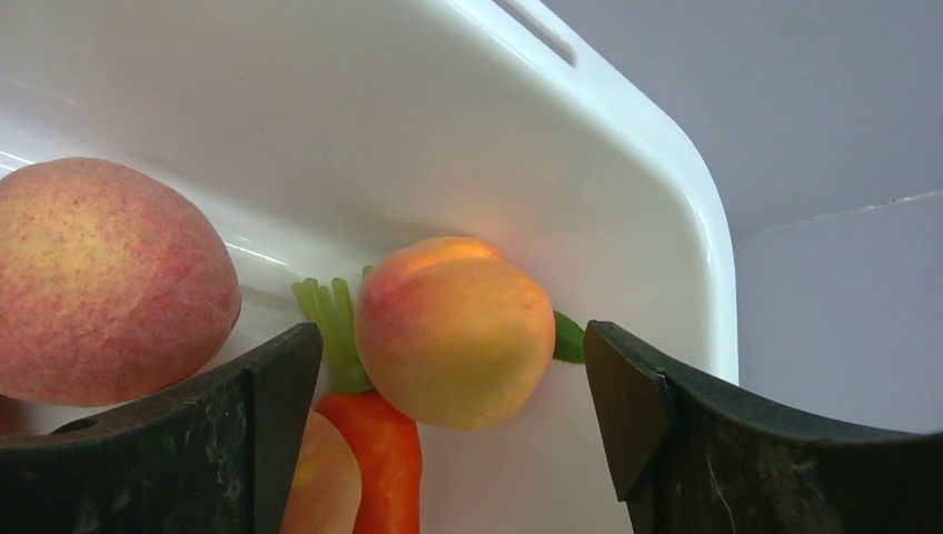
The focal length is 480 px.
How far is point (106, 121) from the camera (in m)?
0.154
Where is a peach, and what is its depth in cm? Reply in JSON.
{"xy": [453, 312], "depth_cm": 16.1}
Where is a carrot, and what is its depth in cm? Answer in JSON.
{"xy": [378, 431], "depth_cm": 18.9}
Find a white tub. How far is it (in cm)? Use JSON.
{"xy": [361, 125], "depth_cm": 15.0}
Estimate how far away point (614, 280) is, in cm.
17.4
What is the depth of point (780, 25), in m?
0.212
